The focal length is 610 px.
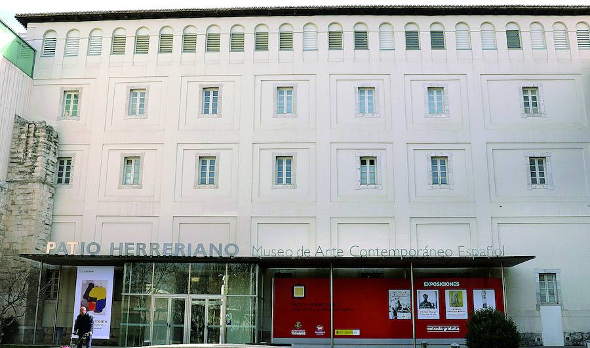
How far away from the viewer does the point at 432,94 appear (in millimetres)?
30281

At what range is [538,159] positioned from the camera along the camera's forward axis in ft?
95.8

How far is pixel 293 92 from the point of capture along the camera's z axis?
99.9 ft

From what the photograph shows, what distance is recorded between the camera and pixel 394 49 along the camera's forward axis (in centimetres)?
3091

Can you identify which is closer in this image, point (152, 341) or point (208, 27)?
point (152, 341)

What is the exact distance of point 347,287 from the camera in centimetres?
2659

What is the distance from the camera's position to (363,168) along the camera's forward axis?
29.3 m

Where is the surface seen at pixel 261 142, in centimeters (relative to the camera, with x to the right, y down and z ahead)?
(-163, -153, 2961)

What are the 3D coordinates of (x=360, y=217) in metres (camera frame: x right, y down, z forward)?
(3.03, 2.02, 28.45)

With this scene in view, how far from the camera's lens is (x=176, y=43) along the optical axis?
1235 inches

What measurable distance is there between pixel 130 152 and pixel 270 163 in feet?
22.7

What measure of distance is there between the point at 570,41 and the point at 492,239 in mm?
10990

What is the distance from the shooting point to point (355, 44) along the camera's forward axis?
3109 centimetres

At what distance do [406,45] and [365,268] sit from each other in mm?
11422

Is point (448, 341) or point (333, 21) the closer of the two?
point (448, 341)

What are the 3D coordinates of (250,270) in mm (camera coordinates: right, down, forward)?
(-1867, 4079, 25875)

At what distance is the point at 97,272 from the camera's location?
26.3 meters

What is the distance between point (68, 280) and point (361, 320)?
44.7 feet

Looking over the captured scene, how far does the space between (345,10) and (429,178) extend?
952cm

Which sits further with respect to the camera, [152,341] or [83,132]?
[83,132]

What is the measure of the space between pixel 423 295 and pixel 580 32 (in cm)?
1587
